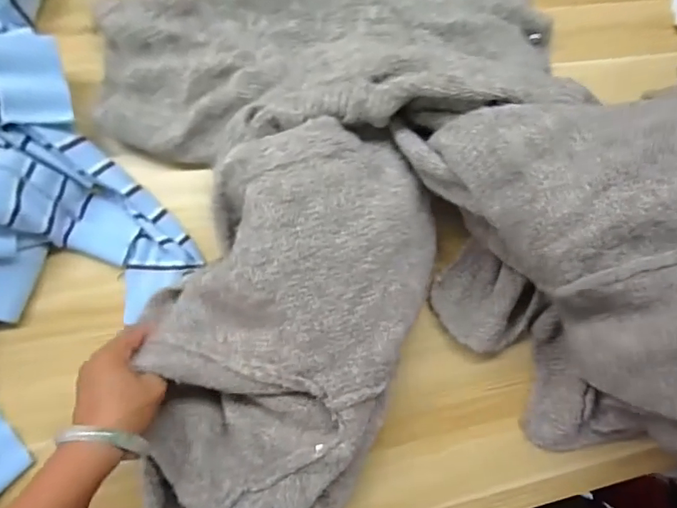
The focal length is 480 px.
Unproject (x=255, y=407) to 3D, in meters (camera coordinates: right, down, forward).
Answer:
(-0.079, 0.155, 0.492)

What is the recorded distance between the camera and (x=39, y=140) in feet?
1.74

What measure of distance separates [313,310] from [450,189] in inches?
7.31

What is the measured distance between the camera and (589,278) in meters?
0.43

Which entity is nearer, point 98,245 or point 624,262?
point 624,262

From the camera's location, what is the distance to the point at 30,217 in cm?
51.8

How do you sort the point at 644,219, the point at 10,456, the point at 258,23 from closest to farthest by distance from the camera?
the point at 644,219 → the point at 10,456 → the point at 258,23

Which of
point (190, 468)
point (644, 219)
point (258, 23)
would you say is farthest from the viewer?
point (258, 23)

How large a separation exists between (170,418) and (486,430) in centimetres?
35.1

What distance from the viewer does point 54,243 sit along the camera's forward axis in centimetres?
54.8

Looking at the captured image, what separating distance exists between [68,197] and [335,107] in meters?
0.29

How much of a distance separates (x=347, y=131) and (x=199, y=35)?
232 millimetres

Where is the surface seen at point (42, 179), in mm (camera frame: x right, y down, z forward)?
(-279, -69, 524)

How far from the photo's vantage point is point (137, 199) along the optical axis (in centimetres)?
56.5

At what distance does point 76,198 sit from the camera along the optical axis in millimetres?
554

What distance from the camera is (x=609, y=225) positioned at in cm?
41.6

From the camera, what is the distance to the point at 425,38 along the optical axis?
22.29 inches

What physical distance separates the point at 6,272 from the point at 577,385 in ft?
2.02

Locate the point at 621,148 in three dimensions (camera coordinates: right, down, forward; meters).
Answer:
(0.266, -0.099, 0.425)

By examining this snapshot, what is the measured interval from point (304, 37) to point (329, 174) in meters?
0.21

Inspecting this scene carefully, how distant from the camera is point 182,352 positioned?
1.554 ft

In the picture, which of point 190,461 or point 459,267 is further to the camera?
point 459,267

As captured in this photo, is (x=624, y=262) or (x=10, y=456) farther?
(x=10, y=456)
